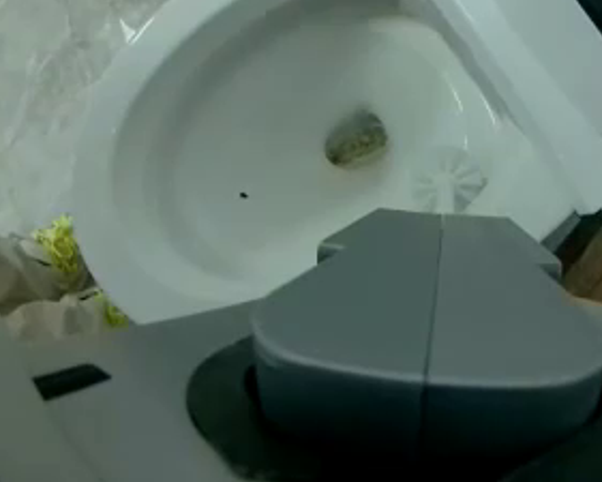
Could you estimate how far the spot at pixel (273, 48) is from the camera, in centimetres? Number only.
33.9

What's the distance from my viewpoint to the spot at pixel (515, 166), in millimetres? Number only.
253

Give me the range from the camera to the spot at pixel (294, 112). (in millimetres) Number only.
417

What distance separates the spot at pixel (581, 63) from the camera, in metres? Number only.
0.160

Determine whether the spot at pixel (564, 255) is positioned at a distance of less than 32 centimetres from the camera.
No

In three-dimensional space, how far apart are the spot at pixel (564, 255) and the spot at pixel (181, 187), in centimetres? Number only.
72.5

